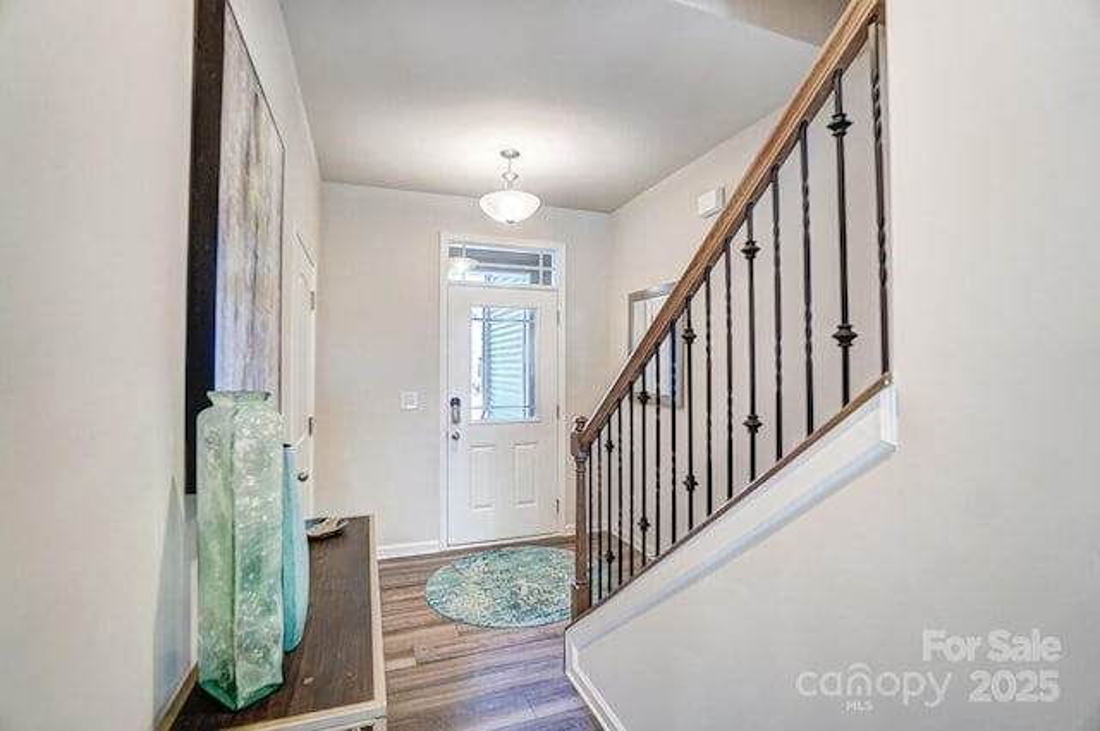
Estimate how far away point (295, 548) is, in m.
0.964
